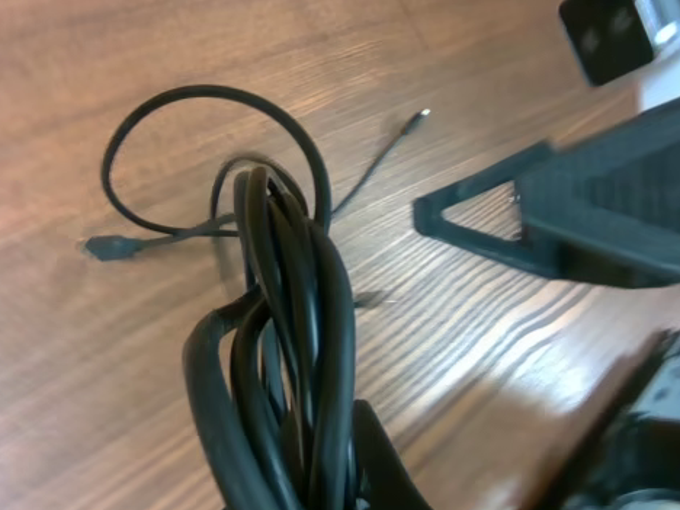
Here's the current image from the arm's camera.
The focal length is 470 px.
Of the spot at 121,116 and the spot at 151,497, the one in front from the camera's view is the spot at 151,497.
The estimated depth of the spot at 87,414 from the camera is 25.6 cm.
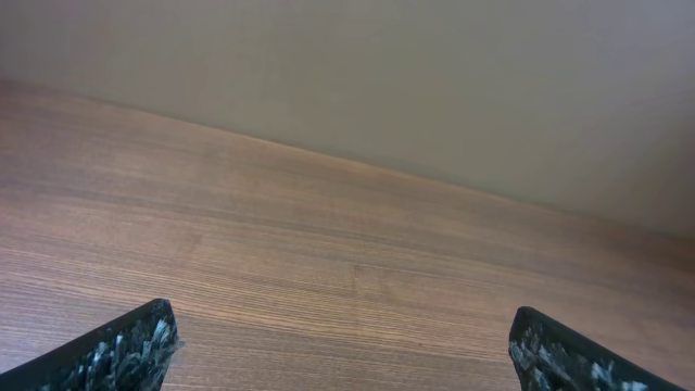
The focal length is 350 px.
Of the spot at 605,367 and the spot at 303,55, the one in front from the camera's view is the spot at 605,367.
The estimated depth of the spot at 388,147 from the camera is 64.1 cm.
